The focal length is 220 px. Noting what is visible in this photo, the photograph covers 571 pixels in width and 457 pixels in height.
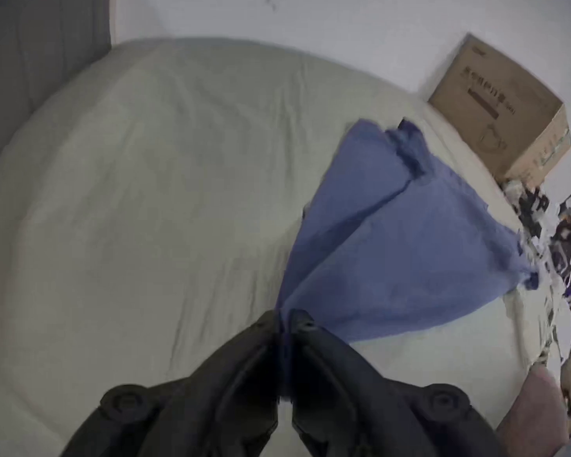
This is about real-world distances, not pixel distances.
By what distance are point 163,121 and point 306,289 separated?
0.297 m

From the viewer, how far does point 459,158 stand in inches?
22.14

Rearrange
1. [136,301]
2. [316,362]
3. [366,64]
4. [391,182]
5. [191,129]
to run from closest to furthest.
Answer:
[316,362] < [136,301] < [191,129] < [391,182] < [366,64]

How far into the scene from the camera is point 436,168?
0.399 m

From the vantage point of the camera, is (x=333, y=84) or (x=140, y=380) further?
(x=333, y=84)

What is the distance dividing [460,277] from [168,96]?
553 millimetres

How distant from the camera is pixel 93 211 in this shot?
173mm

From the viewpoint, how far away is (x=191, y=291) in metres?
0.168

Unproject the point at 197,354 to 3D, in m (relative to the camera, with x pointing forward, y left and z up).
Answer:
(0.144, 0.066, -0.096)

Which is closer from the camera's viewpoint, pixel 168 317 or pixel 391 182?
pixel 168 317

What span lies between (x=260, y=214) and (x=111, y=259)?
0.498 ft

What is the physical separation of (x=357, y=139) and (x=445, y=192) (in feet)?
0.674

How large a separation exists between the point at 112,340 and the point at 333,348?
6.58 inches

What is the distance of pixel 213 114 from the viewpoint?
303mm

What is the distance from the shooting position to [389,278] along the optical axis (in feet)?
0.733

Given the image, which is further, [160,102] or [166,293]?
[160,102]

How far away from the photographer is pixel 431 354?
0.197 meters

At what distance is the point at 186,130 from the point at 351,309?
0.300 meters

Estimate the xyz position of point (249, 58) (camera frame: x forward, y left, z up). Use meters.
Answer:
(0.505, 0.104, 0.481)

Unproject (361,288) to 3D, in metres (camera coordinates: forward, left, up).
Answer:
(0.209, -0.075, -0.059)

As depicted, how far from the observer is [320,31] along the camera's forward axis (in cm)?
62.9

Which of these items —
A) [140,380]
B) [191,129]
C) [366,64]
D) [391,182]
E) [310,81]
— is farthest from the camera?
[366,64]

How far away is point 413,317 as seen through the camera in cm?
21.1
